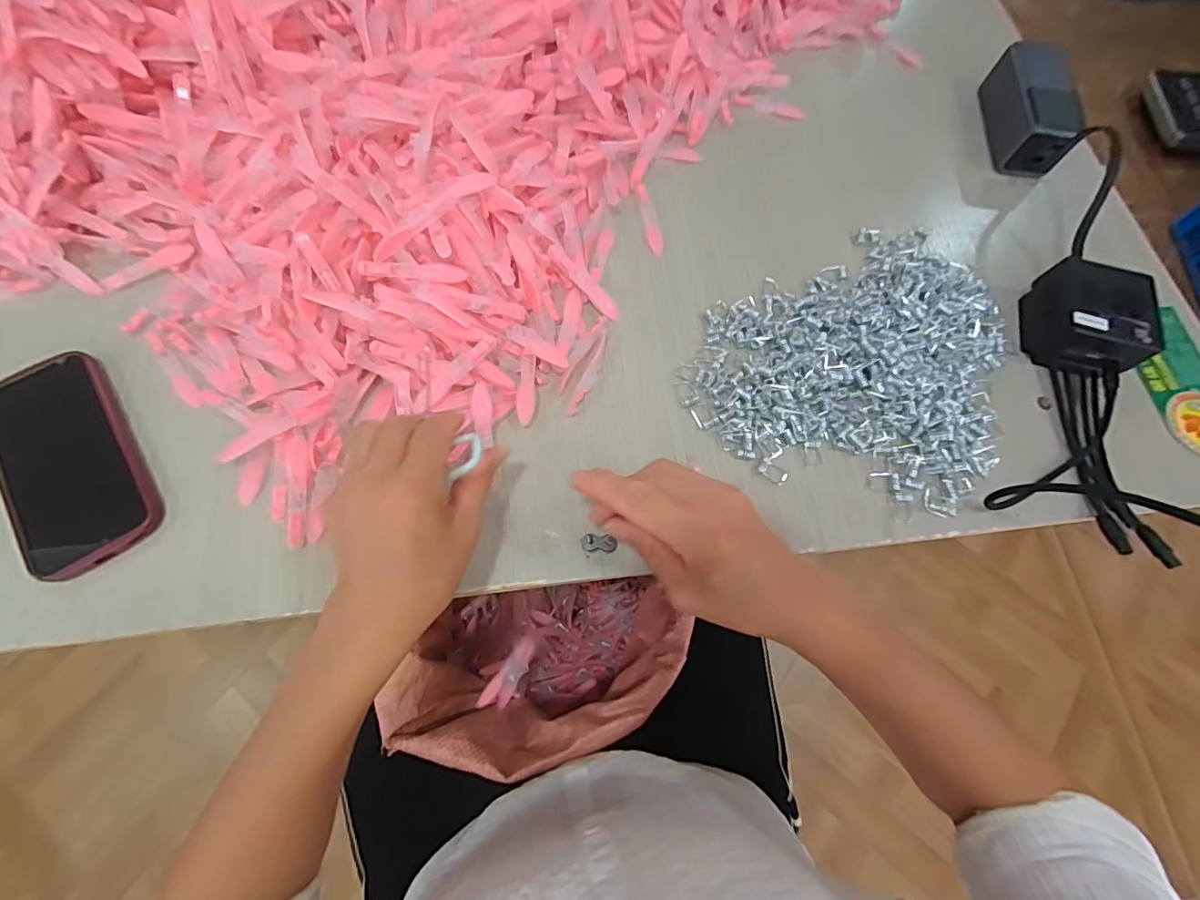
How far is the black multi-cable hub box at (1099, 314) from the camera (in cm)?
42.0
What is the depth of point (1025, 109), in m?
0.477
